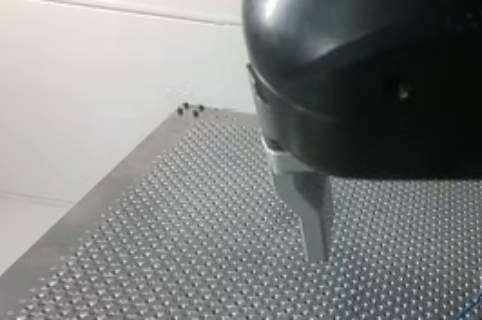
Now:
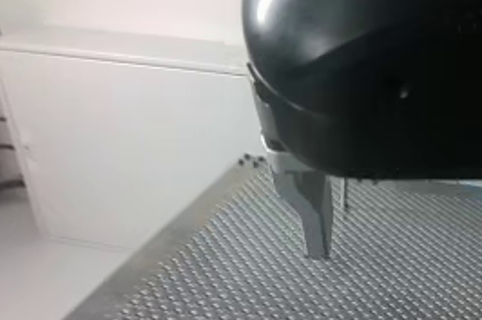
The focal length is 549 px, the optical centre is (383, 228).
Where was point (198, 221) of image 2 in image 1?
[139, 172]
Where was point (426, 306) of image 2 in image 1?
[371, 256]
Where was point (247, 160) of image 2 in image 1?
[186, 108]
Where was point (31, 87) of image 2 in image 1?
out of view
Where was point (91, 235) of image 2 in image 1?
[22, 186]
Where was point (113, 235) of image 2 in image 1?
[45, 186]
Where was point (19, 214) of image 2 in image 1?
out of view
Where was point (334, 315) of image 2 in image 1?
[282, 265]
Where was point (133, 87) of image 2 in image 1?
[61, 28]
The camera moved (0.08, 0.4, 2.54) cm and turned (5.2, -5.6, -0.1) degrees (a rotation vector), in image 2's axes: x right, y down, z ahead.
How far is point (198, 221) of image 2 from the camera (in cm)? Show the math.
In image 1: (139, 172)
Lens distortion: small
Without the rotation = (139, 172) rotated by (-5.2, 5.6, 0.1) degrees = (202, 223)
Shift in x = 202 − 198 = 4 px, too small to triangulate
Estimated depth ≈ 88.9 cm
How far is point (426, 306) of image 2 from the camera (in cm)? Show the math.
In image 1: (371, 256)
Lens distortion: small
Without the rotation = (371, 256) rotated by (-5.2, 5.6, 0.1) degrees = (425, 307)
Shift in x = 425 − 426 = -1 px, too small to triangulate
Estimated depth ≈ 73.5 cm
